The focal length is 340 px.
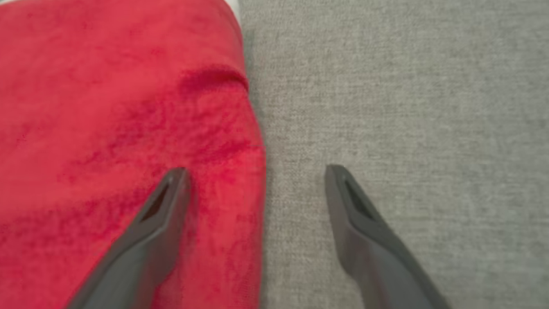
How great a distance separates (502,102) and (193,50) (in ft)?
0.33

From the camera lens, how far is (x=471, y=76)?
0.399ft

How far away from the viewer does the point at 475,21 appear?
0.14 metres

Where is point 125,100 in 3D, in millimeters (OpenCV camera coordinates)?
(-45, -16, 99)

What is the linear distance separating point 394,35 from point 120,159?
11.2 cm

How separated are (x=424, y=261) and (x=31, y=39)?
0.14 meters

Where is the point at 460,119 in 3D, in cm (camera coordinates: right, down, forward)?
(5.9, -1.1, 11.3)

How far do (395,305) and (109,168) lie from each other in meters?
0.08

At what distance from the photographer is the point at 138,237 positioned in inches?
3.01

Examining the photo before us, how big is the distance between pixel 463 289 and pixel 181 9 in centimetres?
11.4

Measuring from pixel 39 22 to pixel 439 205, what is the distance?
0.14 metres

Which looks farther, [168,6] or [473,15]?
[473,15]

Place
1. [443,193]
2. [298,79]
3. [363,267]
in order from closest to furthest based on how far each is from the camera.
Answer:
[363,267], [443,193], [298,79]

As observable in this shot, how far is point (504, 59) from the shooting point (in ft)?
0.41

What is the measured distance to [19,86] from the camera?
3.96 inches

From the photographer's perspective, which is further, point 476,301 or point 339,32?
point 339,32

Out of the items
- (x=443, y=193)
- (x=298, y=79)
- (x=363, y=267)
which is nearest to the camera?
(x=363, y=267)

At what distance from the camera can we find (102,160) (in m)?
0.10

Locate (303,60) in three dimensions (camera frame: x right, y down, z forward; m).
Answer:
(0.011, -0.038, 0.140)

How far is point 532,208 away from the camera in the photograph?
9.5 centimetres

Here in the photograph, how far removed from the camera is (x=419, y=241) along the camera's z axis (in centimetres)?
9.6

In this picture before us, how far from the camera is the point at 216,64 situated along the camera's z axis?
105 millimetres
